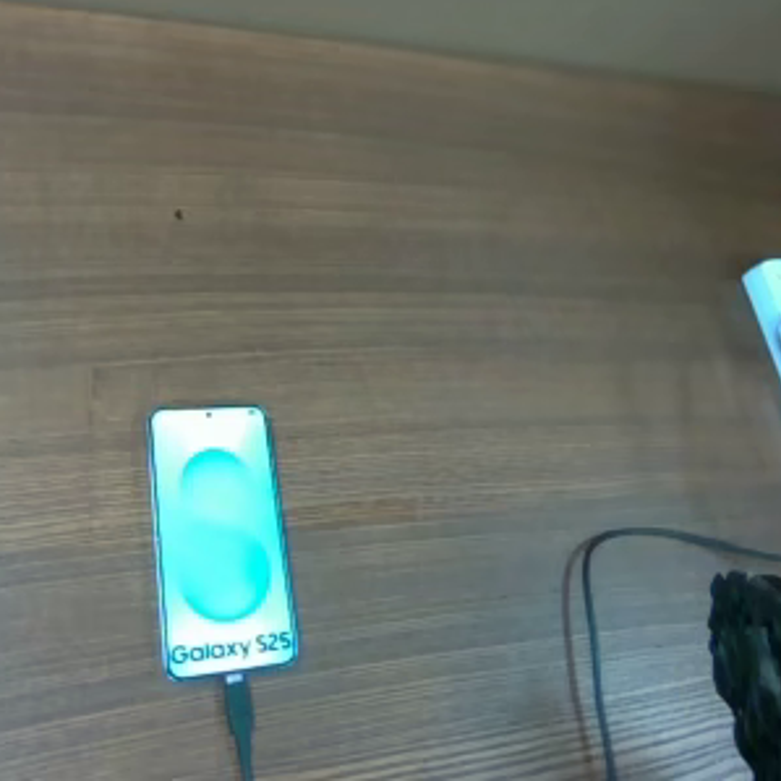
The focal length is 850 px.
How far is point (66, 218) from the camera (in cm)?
52.9
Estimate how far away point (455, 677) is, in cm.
47.6
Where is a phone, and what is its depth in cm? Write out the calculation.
Pixel: (220, 541)
Edge pixels: (210, 409), (232, 672)
Size in pixels = sqrt((232 - 210)**2 + (672 - 409)**2) = 264 px
Physical size ~ 14.2 cm
Depth = focal length * physical size / size in pixels = 850 * 14.2 / 264 = 45.7 cm
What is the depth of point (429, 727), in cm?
45.9
